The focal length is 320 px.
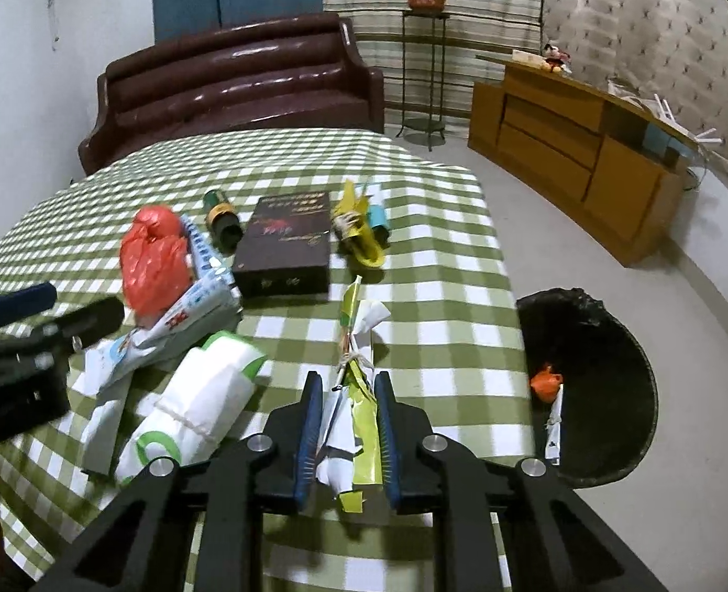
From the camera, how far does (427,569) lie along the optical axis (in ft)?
0.282

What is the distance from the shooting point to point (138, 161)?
18.97 inches

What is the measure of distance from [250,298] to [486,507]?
167 millimetres

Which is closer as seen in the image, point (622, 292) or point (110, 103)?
point (622, 292)

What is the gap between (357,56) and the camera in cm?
177.5

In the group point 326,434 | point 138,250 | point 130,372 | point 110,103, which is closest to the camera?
point 326,434

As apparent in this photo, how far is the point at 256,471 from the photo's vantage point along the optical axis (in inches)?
2.62

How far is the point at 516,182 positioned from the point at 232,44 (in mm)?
2058

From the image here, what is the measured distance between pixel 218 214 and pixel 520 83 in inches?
69.76

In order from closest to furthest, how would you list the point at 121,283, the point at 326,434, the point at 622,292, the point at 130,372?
1. the point at 326,434
2. the point at 130,372
3. the point at 121,283
4. the point at 622,292

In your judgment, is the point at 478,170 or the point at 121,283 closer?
the point at 121,283

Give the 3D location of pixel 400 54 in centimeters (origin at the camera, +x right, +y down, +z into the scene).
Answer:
(27.5, -169.0, 180.3)

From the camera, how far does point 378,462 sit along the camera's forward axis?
87mm

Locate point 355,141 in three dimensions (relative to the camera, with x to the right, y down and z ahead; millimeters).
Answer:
(-11, -220, 426)

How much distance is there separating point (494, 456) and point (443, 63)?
7.699ft

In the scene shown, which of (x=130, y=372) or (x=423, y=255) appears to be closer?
(x=130, y=372)

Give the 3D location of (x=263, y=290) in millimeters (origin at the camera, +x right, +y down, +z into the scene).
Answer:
(-58, -3, 181)

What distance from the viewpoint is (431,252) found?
0.203 m

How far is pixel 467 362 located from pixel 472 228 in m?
0.120

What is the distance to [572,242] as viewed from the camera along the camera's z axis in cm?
122.2

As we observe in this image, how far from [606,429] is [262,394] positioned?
0.368m

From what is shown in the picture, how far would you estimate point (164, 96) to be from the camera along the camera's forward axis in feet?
5.108

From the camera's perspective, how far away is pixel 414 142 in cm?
200.3
